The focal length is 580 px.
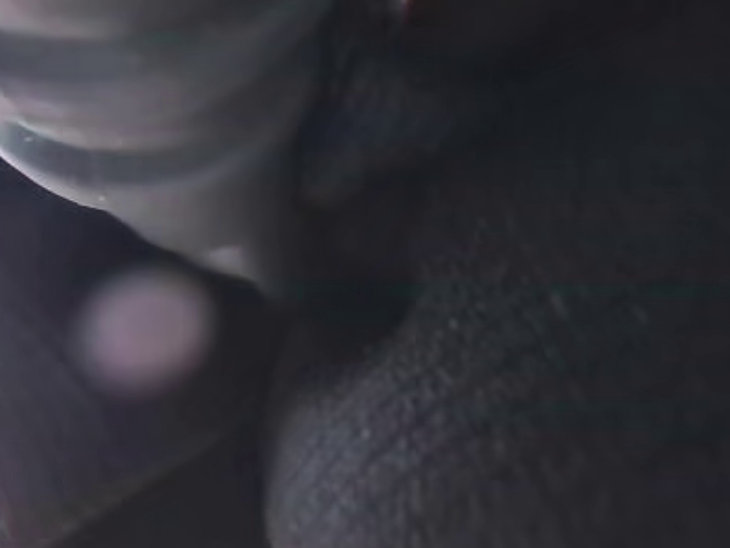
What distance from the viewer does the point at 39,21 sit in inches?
2.05

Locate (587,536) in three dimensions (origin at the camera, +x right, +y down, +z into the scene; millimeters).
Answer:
(20, 23, 51)

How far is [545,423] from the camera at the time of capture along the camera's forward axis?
0.054 meters

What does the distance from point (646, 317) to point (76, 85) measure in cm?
5.8

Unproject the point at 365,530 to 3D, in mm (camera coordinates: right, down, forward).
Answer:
(0, 27, 64)

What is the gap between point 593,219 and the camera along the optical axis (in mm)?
57

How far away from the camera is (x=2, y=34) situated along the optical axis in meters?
0.055

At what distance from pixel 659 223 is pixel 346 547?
0.047 metres

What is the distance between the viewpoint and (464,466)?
5.8 cm

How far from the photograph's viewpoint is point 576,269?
5.6cm

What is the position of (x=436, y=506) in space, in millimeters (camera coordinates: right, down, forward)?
(7, 23, 59)

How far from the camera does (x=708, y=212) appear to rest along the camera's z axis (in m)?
0.053

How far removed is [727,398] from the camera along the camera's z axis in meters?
0.049

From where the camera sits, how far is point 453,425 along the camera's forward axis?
2.33 inches

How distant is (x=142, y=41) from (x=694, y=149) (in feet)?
0.176

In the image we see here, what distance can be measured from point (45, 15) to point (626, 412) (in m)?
0.062
